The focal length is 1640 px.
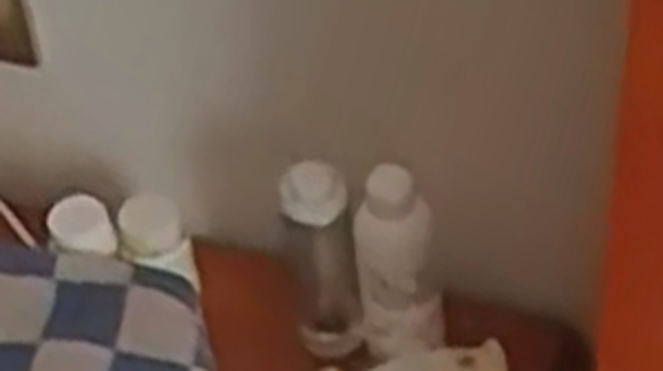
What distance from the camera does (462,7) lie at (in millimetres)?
988

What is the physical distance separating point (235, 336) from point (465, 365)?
0.496 feet

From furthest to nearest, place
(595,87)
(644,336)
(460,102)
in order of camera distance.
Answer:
(460,102), (595,87), (644,336)

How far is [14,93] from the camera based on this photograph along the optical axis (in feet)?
3.450

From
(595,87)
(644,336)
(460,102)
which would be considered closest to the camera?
(644,336)

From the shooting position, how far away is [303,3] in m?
1.096

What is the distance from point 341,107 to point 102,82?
179mm

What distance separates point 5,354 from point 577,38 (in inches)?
15.01

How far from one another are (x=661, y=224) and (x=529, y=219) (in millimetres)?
389

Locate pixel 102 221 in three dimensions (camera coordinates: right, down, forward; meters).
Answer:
(-0.140, 0.023, 1.011)

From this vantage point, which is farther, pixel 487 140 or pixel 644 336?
pixel 487 140

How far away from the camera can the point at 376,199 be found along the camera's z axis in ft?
3.013

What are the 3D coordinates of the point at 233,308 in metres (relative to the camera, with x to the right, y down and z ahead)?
(-0.061, 0.076, 1.020)

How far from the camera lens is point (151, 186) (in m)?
1.046

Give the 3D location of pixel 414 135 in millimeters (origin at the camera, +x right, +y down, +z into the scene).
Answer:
(55, -33, 1094)

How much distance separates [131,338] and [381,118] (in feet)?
0.810

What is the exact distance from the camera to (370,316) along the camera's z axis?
969mm

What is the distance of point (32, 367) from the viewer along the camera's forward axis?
0.960 meters

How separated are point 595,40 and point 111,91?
12.27 inches

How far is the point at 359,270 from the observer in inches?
37.39

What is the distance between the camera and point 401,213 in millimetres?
907

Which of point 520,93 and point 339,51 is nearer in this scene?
point 520,93
